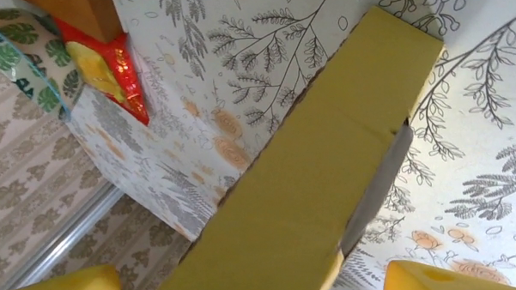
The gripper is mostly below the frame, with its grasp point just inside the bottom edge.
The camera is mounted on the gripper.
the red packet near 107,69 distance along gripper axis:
21.8 cm
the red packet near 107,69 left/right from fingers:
left 11.9 cm
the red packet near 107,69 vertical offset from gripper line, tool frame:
up 1.5 cm
